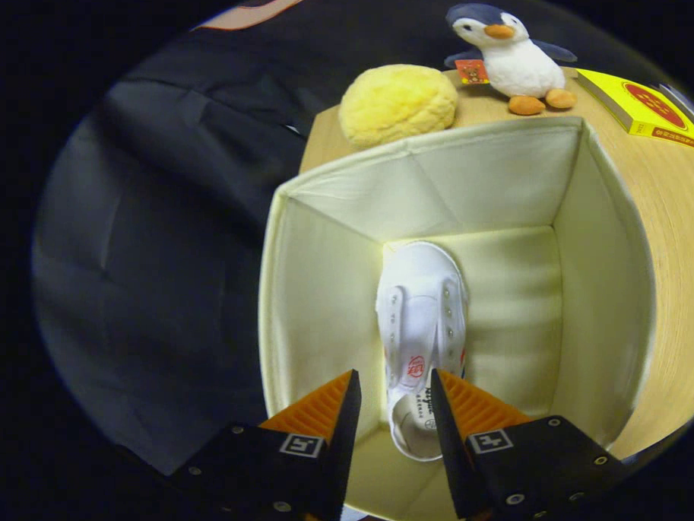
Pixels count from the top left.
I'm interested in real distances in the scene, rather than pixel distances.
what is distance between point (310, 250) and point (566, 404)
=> 9.8 in
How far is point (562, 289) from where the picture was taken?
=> 6.2 in
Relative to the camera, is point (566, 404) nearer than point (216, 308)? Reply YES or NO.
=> YES
